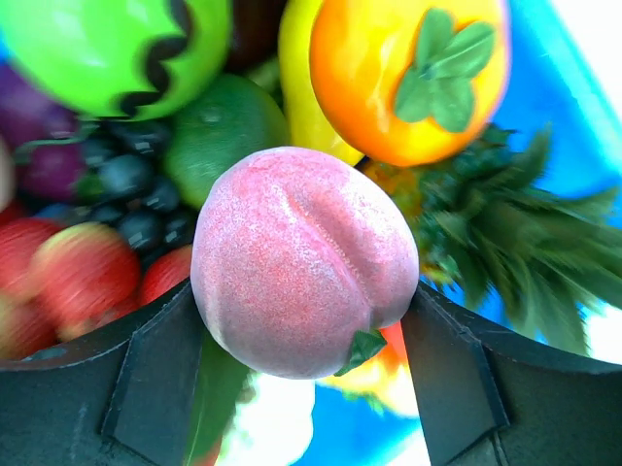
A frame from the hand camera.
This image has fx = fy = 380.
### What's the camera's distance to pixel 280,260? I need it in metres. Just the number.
0.107

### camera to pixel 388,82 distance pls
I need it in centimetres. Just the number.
13.4

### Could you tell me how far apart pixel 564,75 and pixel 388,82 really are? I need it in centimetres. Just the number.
8.1

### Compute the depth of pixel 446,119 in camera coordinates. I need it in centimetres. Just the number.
14.7

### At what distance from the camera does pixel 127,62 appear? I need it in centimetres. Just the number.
12.4

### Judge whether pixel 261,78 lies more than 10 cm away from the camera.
Yes

